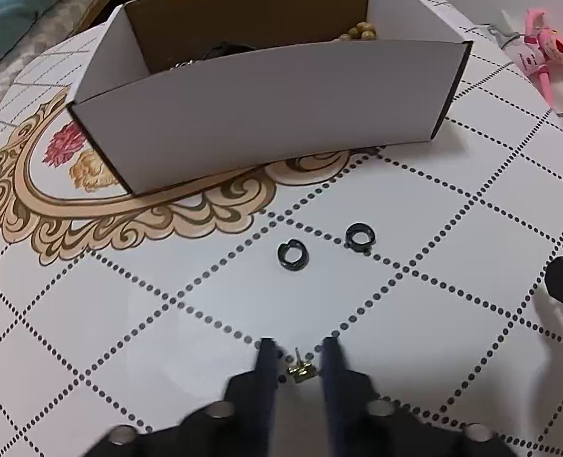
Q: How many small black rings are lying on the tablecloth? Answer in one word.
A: Two
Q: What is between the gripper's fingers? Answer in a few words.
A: A tiny gold-coloured metal piece
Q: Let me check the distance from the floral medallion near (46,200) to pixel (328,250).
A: 185 millimetres.
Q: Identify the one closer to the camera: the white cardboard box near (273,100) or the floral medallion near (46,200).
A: The white cardboard box.
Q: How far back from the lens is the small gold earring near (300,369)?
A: 121 millimetres.
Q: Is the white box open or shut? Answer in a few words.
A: Open at the top
